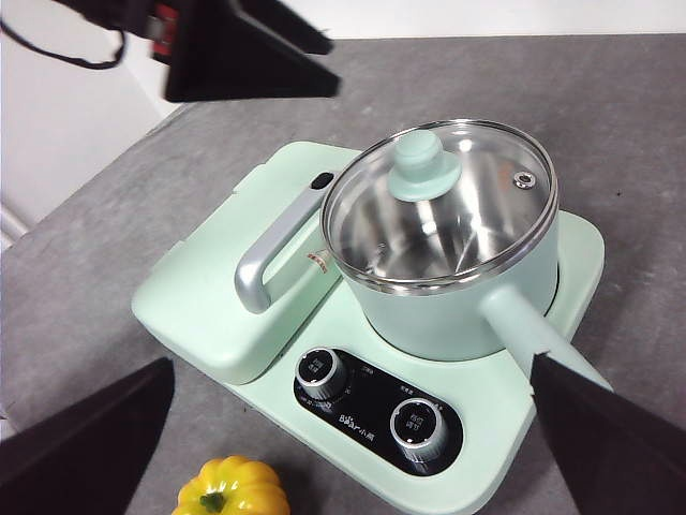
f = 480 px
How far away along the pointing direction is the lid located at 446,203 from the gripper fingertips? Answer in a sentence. Only counting the approach direction, the lid located at 446,203 is forward of the fingertip plane by 18.8 centimeters.
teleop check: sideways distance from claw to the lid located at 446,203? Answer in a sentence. I need to move sideways to line up with the lid located at 446,203, and the move is 5.9 centimeters to the right.
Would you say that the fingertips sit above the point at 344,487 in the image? Yes.
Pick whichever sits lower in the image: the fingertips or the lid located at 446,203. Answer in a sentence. In the image, the fingertips appear lower than the lid located at 446,203.
